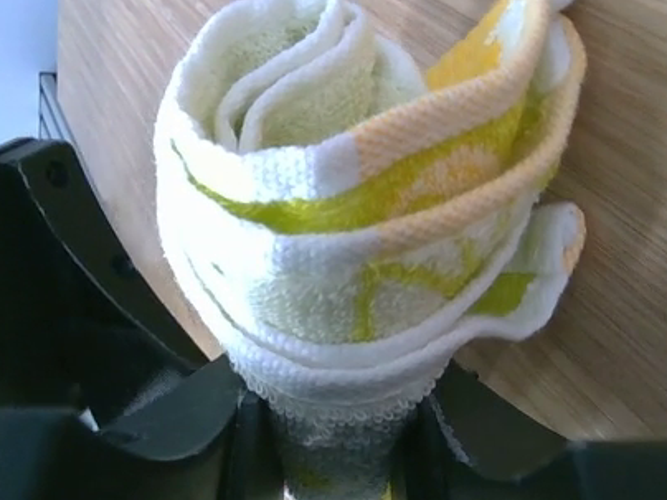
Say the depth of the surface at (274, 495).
Around 0.111 metres
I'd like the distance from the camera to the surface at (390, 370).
Around 0.088 metres
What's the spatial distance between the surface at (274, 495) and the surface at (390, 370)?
Around 0.039 metres
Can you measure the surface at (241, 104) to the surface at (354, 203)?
Around 0.026 metres
